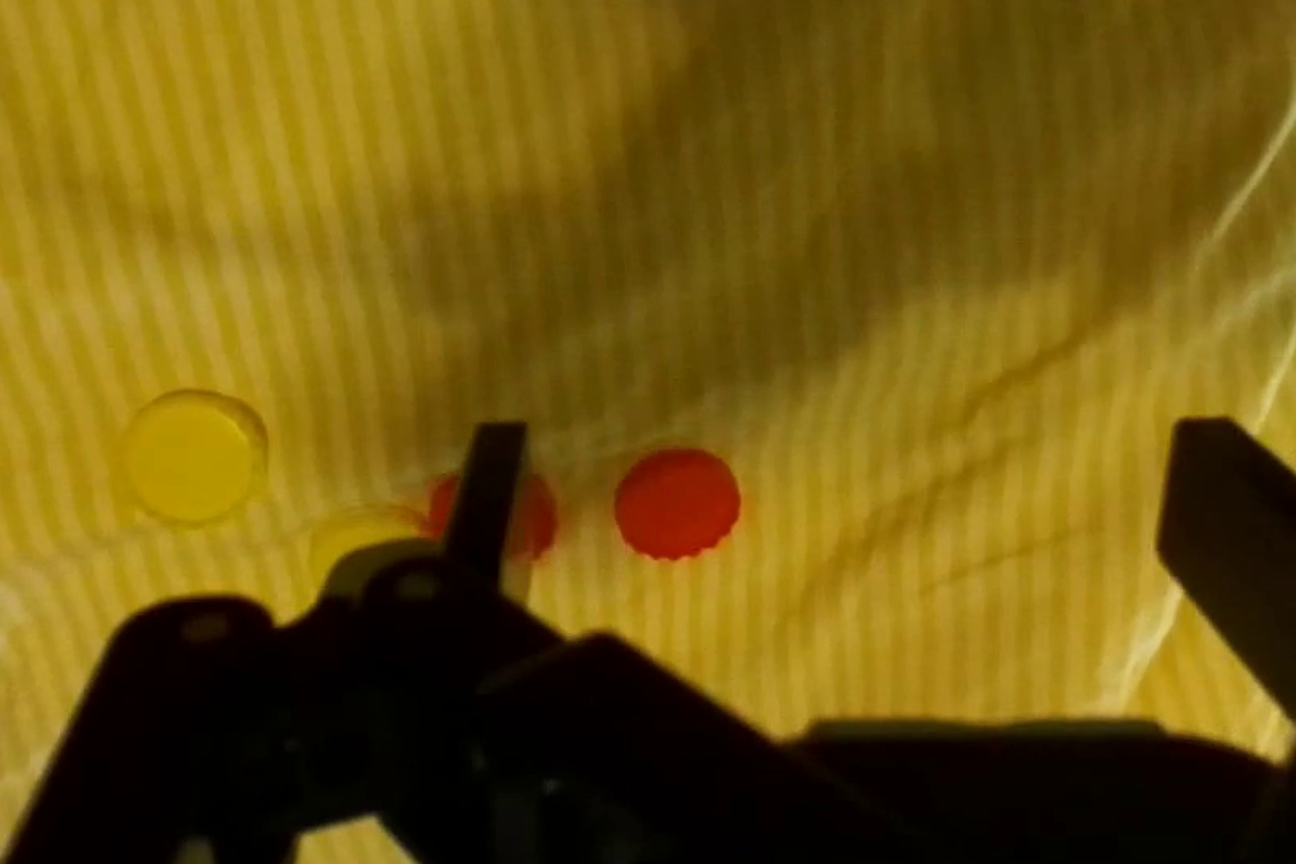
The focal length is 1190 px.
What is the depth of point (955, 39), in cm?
26.3
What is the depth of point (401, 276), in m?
0.27
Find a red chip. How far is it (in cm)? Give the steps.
Location: (681, 496)
Endpoints: (616, 504), (740, 504)
Apparent size = 740 − 616 = 124 px
Actual size ≈ 3.1 cm
Depth = focal length × actual size ÷ apparent size = 1190 × 3.1 ÷ 124 = 29.8 cm
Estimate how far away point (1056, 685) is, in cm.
29.2
